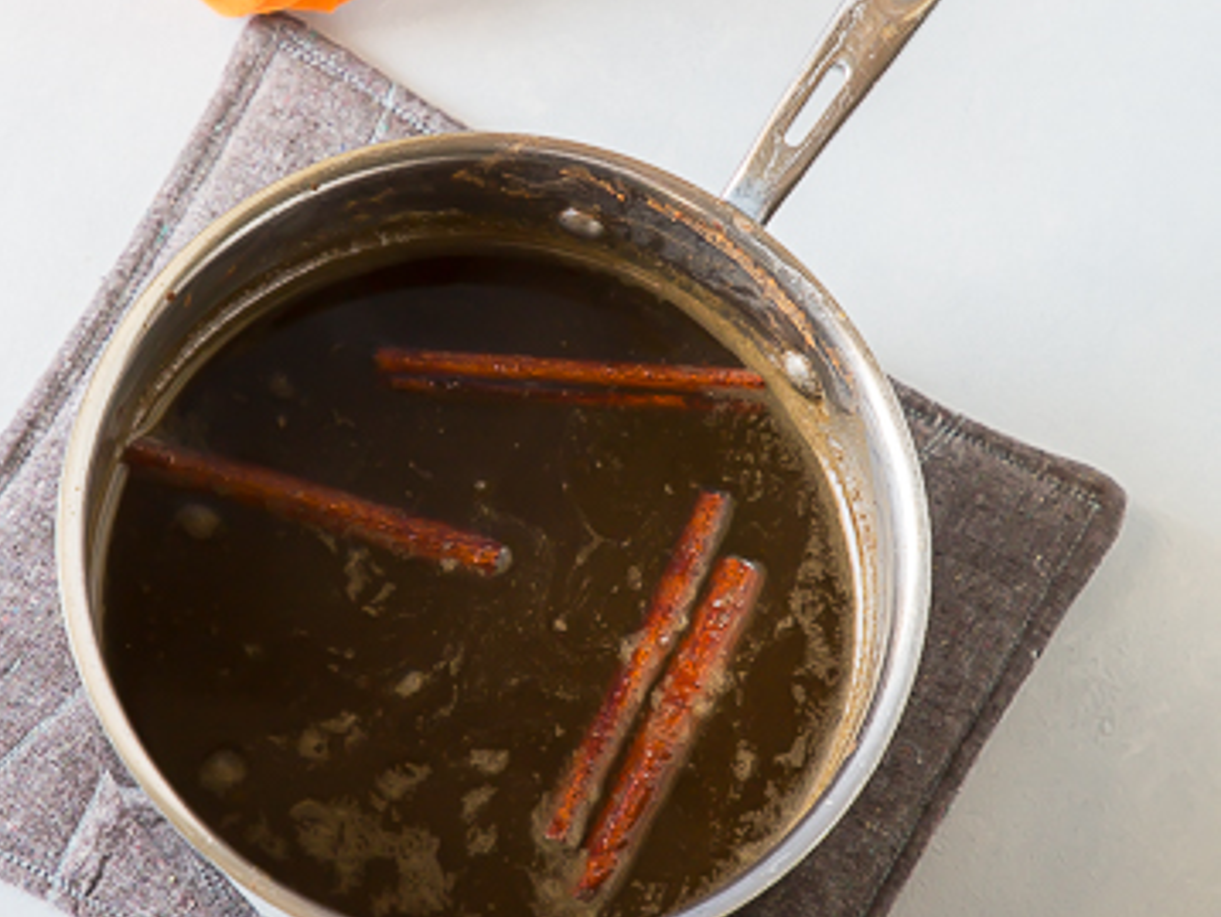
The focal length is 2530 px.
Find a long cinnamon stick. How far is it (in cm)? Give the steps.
Location: (318, 506)
Edge pixels: (124, 451), (509, 564)
Size in pixels = √((509 − 124)² + (564 − 451)²) = 401 px
Physical size ≈ 7.7 cm
Depth = focal length × physical size / size in pixels = 2530 × 7.7 / 401 = 48.6 cm
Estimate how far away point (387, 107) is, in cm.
57.8
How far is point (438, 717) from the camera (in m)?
0.470
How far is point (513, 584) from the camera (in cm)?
48.2
